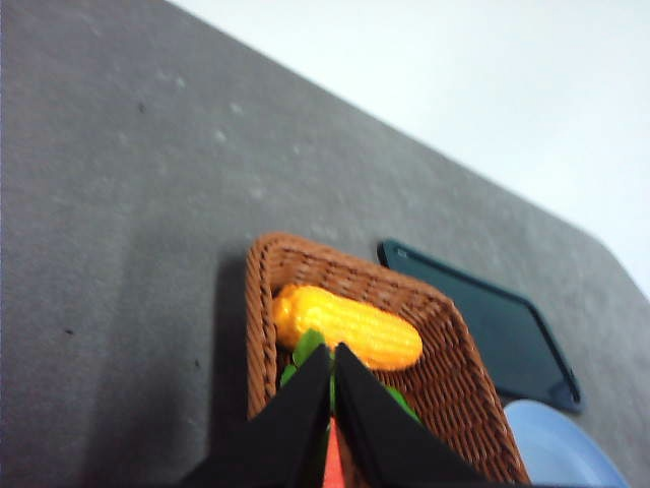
The depth of the surface at x=409, y=48 is 731 mm.
The estimated depth of the surface at x=306, y=143 from the camera is 581 mm.
In terms of distance to the camera, between the surface at x=72, y=59 and the surface at x=342, y=384 the larger belongs to the surface at x=72, y=59.
The Euclidean distance from the surface at x=409, y=48 to the surface at x=577, y=166 measures 472 mm.
